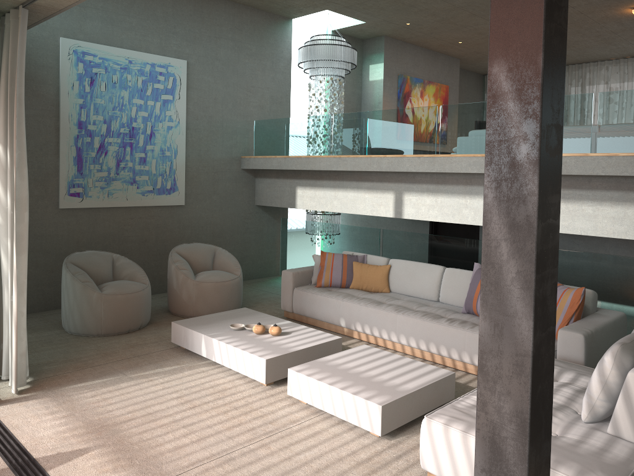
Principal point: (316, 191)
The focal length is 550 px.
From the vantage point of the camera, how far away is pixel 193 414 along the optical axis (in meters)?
3.88

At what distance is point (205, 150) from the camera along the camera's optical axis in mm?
8069

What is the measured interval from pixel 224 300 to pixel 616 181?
171 inches

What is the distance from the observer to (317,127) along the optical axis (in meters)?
7.64

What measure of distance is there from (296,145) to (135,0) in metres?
2.88

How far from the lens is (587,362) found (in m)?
4.13

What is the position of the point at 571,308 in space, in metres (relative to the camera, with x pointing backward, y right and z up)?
(-4.49, 2.08, -0.95)

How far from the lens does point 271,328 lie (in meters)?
4.95

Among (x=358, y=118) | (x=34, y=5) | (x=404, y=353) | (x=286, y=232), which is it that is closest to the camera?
(x=34, y=5)

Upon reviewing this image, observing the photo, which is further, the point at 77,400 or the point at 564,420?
the point at 77,400

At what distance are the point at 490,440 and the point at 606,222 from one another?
452 cm

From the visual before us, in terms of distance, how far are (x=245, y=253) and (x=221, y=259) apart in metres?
1.68

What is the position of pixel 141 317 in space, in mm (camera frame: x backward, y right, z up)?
(-5883, -1887, -1349)

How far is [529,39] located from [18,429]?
12.9ft

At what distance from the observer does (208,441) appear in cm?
350

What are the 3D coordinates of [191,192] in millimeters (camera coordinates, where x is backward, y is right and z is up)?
(-7926, -1825, -6)

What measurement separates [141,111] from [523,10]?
6780 millimetres

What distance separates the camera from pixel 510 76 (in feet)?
3.86

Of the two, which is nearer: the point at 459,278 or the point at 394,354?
the point at 394,354

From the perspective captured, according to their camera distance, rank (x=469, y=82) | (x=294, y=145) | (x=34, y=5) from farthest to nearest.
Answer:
(x=469, y=82) > (x=294, y=145) > (x=34, y=5)

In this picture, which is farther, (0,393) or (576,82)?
(576,82)

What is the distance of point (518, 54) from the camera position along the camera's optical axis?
1162 mm

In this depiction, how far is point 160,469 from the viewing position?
3165mm
